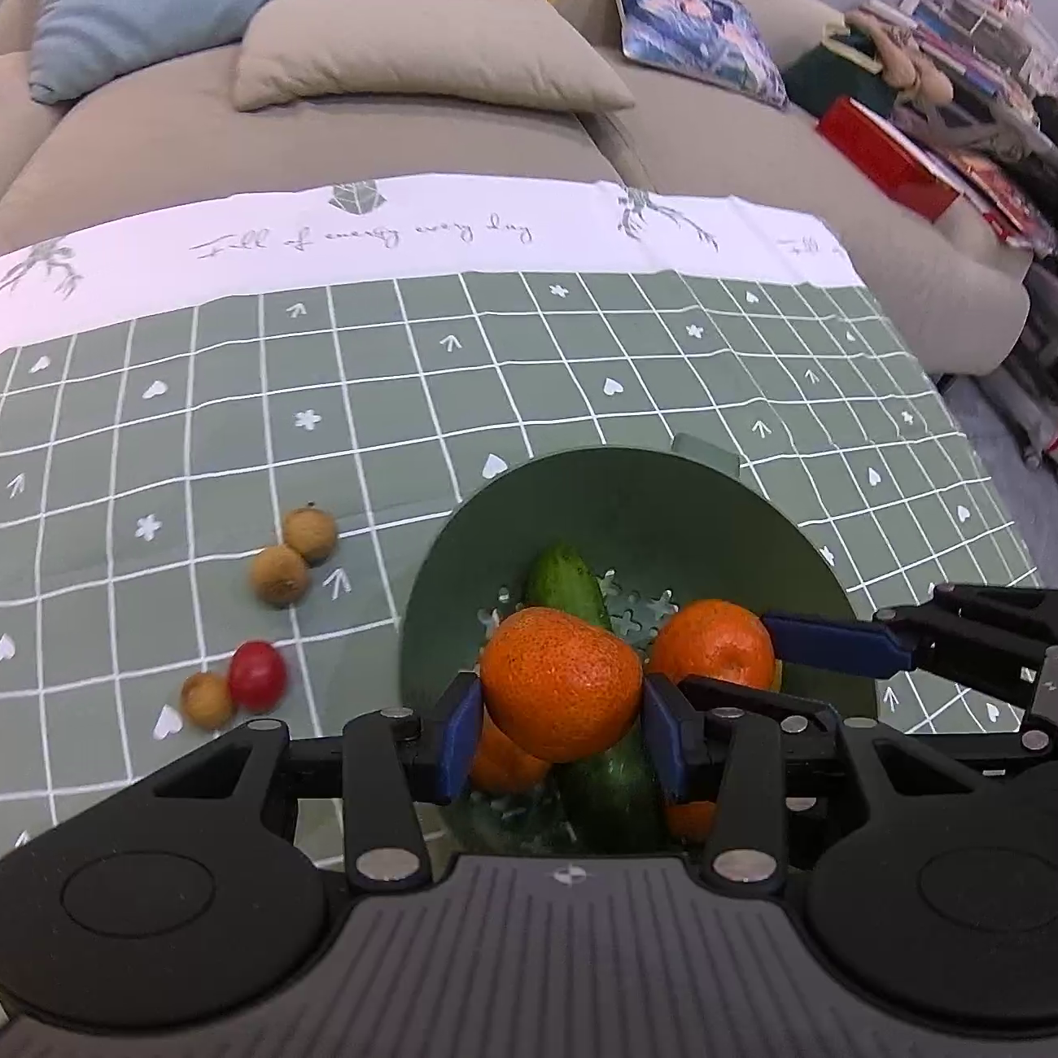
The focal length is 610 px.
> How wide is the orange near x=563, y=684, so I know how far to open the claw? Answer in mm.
Approximately 41 mm.
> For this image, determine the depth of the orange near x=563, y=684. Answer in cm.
Depth: 14.0 cm.
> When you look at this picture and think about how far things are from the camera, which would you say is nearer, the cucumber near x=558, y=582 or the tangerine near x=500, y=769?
Going with the tangerine.
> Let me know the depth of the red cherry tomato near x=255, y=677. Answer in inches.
Looks like 8.6 in.
